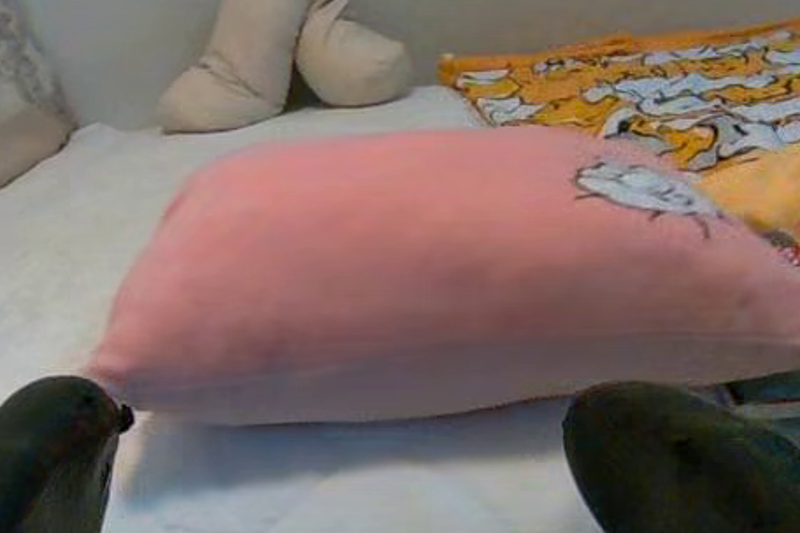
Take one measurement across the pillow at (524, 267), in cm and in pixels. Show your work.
Actual size ≈ 31.6 cm
Opposite edges: (116, 295), (776, 250)
Size in pixels = √((776 − 116)² + (295 − 250)²) = 662 px
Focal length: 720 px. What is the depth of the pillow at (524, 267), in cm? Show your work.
Depth = focal length × actual size / size in pixels = 720 × 31.6 / 662 = 34.4 cm
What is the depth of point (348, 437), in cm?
38.5
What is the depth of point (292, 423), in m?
0.400
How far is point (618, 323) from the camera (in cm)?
31.8
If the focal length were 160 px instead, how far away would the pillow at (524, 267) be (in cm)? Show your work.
Depth = focal length × actual size / size in pixels = 160 × 31.6 / 662 = 7.6 cm
